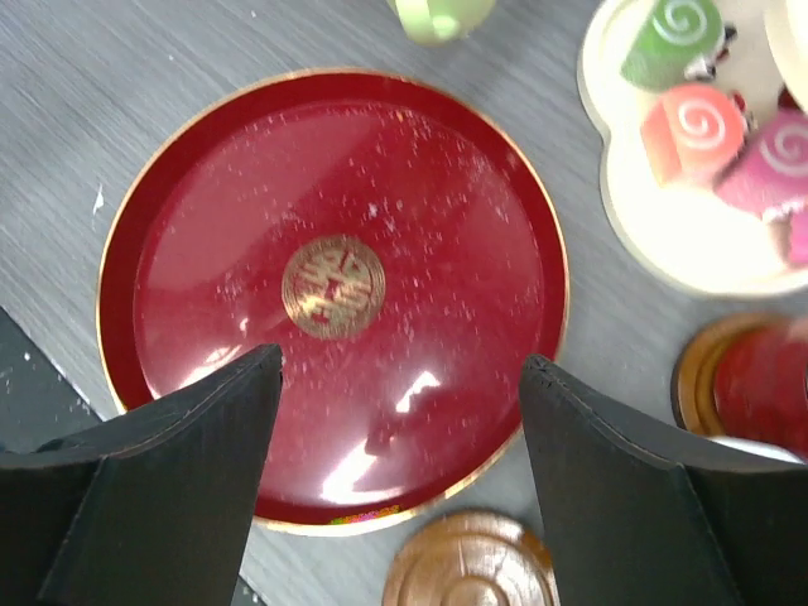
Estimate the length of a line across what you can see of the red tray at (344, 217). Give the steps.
Physical size: about 30.0 cm
Edge pixels: (161, 149), (516, 433)
Size in the image = sqrt((516 - 161)^2 + (433 - 149)^2) = 455 px
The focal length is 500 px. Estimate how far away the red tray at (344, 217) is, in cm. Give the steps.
Distance = focal length * physical size / size in the image = 500 * 30.0 / 455 = 33.0 cm
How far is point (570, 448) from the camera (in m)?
0.100
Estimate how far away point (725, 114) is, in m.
0.306
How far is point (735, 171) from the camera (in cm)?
30.6
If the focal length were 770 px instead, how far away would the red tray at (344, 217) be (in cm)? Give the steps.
Distance = focal length * physical size / size in the image = 770 * 30.0 / 455 = 50.8 cm
